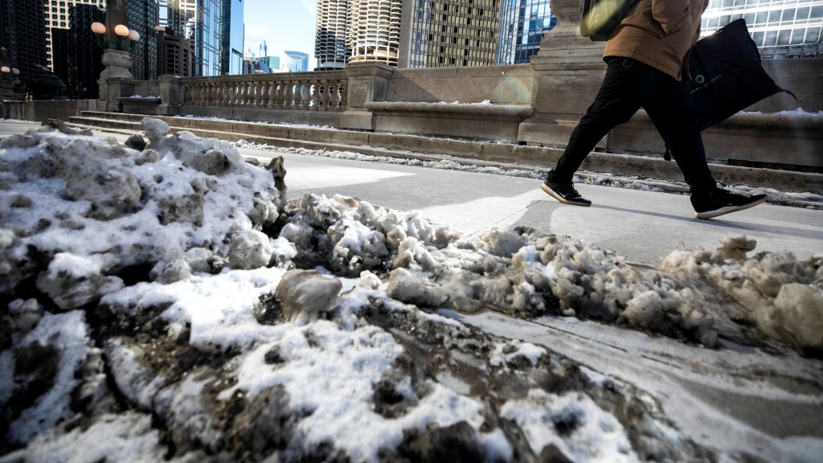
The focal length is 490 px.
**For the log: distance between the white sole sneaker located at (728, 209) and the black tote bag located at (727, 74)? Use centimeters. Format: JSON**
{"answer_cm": 57}

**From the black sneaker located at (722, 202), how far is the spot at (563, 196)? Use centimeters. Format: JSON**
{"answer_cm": 58}

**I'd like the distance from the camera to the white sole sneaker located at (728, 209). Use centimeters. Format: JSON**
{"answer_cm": 188}

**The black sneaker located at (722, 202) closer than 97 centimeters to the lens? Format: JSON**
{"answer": false}

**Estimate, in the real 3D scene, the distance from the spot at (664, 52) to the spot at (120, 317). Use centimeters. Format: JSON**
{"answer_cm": 191}

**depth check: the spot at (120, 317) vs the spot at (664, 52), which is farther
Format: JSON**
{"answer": "spot at (664, 52)"}

